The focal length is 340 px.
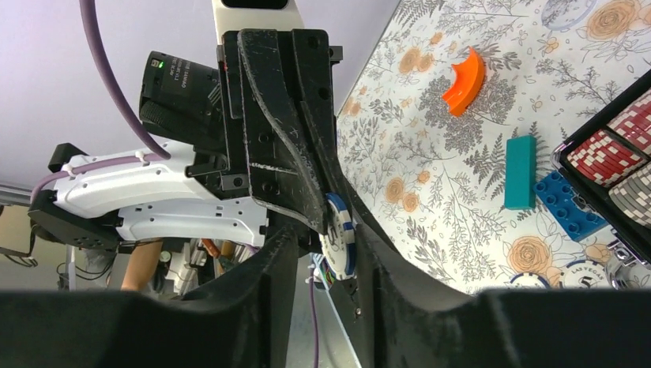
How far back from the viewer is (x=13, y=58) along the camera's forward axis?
0.599m

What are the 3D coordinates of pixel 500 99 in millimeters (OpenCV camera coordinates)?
(205, -99, 398)

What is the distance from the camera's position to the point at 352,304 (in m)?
0.516

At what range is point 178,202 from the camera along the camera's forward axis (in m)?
0.462

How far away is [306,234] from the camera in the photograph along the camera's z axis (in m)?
0.510

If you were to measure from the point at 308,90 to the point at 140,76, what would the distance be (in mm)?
573

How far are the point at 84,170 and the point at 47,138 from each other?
1.448 feet

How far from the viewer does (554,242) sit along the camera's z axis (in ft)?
1.018

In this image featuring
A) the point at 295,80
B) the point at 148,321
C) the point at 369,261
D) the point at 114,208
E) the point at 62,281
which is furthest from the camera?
the point at 62,281

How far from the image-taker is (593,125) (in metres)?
0.278

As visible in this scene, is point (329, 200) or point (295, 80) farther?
point (295, 80)

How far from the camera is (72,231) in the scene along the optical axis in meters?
0.409

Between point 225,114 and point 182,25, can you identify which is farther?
point 182,25

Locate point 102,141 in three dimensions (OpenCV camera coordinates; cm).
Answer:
(-47.6, -9.0, 72.7)

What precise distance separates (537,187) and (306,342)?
1.466 feet

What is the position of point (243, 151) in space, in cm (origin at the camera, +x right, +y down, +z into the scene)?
(-5.3, -2.1, 22.2)

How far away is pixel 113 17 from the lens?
571 millimetres

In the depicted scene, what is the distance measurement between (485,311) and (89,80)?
0.800m

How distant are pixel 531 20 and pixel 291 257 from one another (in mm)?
429

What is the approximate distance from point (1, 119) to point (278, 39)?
752 mm

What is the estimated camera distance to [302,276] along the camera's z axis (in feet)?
2.169

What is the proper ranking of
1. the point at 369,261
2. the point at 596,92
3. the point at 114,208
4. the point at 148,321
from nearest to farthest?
the point at 148,321 < the point at 369,261 < the point at 596,92 < the point at 114,208

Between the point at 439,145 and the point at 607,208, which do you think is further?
the point at 439,145
